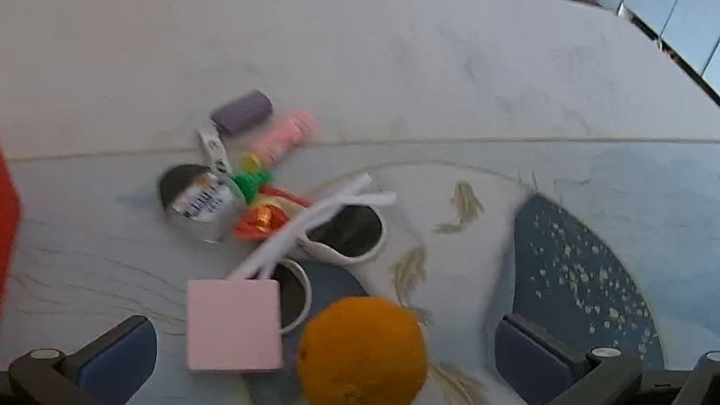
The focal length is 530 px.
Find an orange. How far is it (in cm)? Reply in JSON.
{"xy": [361, 358], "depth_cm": 19.2}
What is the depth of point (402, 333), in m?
0.200
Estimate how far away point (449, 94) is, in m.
0.405
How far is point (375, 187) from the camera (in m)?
0.323
